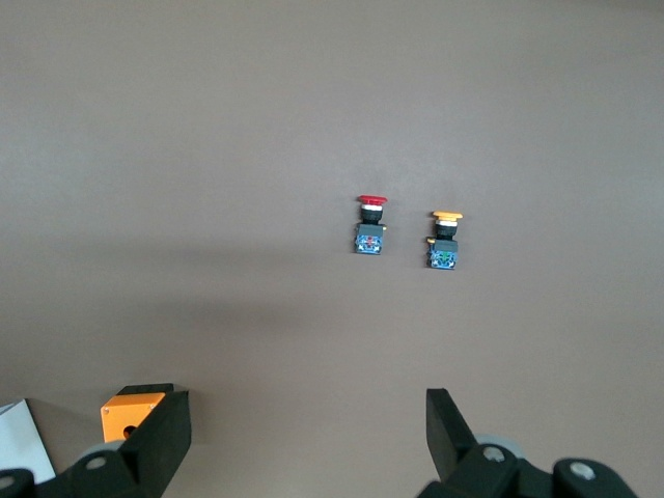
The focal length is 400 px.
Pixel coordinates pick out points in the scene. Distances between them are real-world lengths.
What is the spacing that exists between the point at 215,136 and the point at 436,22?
0.33 meters

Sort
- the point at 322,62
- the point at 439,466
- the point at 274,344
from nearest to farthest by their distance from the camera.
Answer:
the point at 439,466
the point at 322,62
the point at 274,344

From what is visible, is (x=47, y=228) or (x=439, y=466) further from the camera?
(x=47, y=228)

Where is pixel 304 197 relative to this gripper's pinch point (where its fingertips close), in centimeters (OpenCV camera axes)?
(-3.0, -13.3, 38.9)

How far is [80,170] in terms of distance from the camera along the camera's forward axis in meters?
0.54

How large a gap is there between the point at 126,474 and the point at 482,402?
1.918ft

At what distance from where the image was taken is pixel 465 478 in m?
0.09

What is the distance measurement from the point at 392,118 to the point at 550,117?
0.22 meters

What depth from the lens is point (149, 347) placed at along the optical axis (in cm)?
56.8

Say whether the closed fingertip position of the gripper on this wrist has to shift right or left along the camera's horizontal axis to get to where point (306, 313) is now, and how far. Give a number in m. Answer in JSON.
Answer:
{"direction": "left", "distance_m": 0.028}

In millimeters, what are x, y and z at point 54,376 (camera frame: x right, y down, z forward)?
(-400, 180, 569)

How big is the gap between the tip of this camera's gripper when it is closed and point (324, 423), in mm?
465

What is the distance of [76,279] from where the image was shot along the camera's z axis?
55.6cm

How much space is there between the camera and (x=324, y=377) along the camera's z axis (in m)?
0.58

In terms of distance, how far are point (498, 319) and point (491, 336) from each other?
28 millimetres

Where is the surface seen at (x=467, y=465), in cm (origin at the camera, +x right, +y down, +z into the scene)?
(3.4, 5.5, 10.2)

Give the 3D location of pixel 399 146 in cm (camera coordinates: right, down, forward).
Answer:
(9.0, -14.2, 54.8)

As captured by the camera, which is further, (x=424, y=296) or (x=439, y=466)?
(x=424, y=296)

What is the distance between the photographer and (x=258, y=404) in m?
0.58

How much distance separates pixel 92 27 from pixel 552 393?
81.9 centimetres

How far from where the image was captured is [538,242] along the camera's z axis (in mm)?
566

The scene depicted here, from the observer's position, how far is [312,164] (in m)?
0.55

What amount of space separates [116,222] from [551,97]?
62.1 centimetres

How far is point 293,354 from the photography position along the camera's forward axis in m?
0.57

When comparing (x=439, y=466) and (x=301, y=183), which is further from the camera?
(x=301, y=183)

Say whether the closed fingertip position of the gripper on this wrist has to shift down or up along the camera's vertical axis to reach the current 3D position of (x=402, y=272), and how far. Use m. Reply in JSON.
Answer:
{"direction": "up", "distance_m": 0.029}

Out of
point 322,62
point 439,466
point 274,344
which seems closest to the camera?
point 439,466
